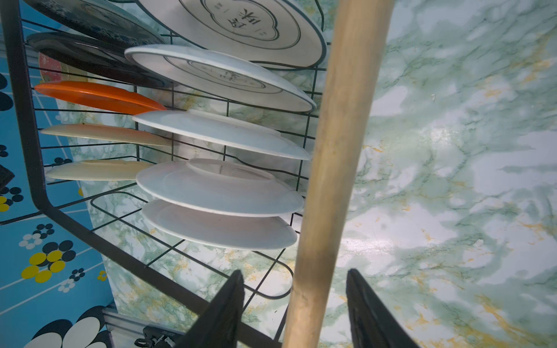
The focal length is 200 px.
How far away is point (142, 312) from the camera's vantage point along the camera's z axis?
530 millimetres

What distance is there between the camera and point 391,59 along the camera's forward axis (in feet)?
0.76

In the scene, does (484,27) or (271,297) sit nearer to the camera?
(484,27)

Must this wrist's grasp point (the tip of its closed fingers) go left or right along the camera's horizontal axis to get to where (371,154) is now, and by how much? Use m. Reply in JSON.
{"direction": "right", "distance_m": 0.101}

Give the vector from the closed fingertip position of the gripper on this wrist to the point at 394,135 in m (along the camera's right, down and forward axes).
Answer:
(0.125, -0.090, 0.148)

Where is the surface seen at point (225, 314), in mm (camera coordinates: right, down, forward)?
(-23, 46, 66)

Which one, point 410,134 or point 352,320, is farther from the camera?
point 410,134

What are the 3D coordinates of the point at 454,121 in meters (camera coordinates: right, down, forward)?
(0.179, -0.051, 0.218)

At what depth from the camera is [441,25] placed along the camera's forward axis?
0.687 feet

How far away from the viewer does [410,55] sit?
0.22m

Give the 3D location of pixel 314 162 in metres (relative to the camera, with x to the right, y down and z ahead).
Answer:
(0.009, -0.003, 0.082)

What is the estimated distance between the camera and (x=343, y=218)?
0.08m

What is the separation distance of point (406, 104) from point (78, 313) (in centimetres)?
95.7

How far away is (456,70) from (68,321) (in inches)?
39.98

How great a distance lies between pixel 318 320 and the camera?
0.312ft

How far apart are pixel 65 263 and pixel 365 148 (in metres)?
0.85

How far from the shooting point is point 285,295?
13.56 inches

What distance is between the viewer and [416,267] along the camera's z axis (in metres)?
0.26

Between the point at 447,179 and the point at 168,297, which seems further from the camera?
the point at 168,297

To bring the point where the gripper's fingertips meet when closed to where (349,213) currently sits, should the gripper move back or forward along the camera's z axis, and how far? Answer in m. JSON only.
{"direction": "forward", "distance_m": 0.183}

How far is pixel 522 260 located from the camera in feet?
0.71

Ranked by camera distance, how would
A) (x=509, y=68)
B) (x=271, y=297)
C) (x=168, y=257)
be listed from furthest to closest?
(x=168, y=257)
(x=271, y=297)
(x=509, y=68)

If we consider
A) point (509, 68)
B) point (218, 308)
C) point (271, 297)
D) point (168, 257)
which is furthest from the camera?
point (168, 257)

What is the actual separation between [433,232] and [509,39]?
20.6 cm

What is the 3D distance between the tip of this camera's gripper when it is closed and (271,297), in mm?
313

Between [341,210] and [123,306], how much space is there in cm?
79.1

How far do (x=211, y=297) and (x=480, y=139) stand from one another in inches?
11.22
